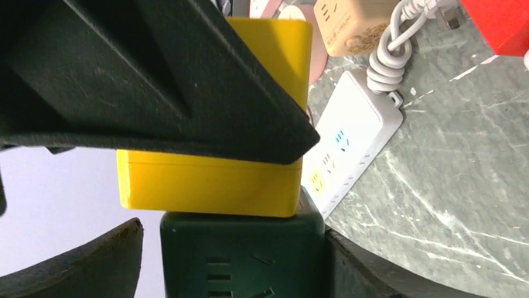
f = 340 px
Is the horizontal gap from the red plug to the left edge bigger than half the image width?
yes

Would the red plug need a longer hook than the white power strip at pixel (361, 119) to pull it in to the camera?
no

Drawing a vertical divider line midway between the beige adapter at pixel (352, 19) and the red plug, which side of it is the red plug on, left or right?
right

Would the NumPy slice img[:, img.shape[1] // 2:] include the white power strip?
yes

Splitting the picture with one vertical line so the white power strip and the dark green cube adapter at pixel (243, 262) land on different sides, which side gets the dark green cube adapter at pixel (243, 262): right or left?
left

From the camera's view, is the claim 'the beige adapter at pixel (352, 19) is not left of the dark green cube adapter at pixel (243, 262)' mistaken?
no

